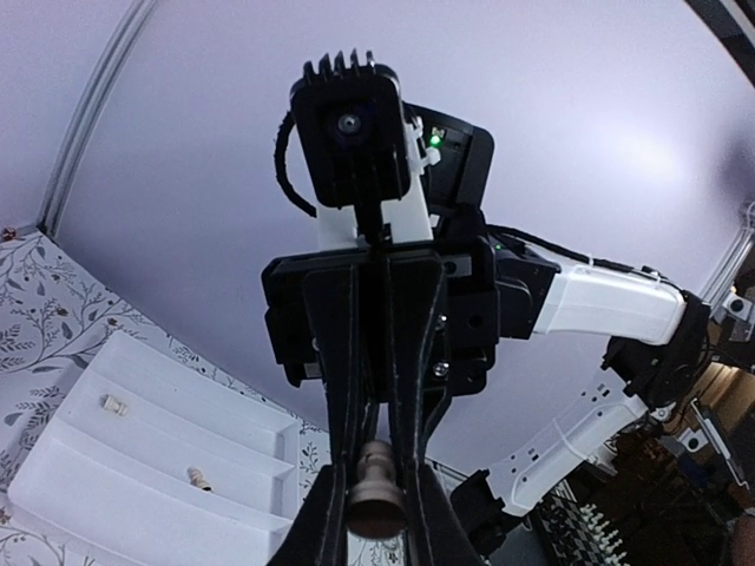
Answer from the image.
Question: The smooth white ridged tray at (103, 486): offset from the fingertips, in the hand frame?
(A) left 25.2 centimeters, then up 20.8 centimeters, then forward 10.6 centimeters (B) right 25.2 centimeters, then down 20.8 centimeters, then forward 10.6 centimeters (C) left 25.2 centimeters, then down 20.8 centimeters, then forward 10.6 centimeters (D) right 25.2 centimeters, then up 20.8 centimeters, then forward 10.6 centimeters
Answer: (C) left 25.2 centimeters, then down 20.8 centimeters, then forward 10.6 centimeters

